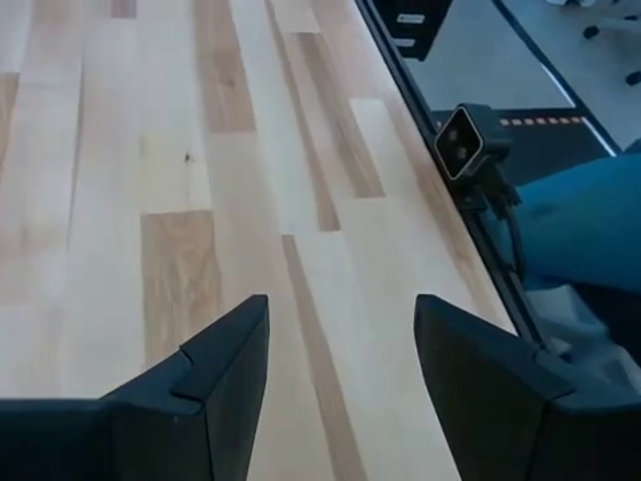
Question: How far is the spot at (440, 186) from where the picture was taken? Use a full sentence.
Answer: In camera coordinates, the spot at (440, 186) has a depth of 34.1 cm.

Question: How far is the spot at (67, 382) from where the picture was taken? Use a full sentence.
Answer: In camera coordinates, the spot at (67, 382) has a depth of 21.0 cm.

Question: How far is the spot at (318, 195) from where the picture was taken? Use a full sentence.
Answer: In camera coordinates, the spot at (318, 195) has a depth of 31.1 cm.

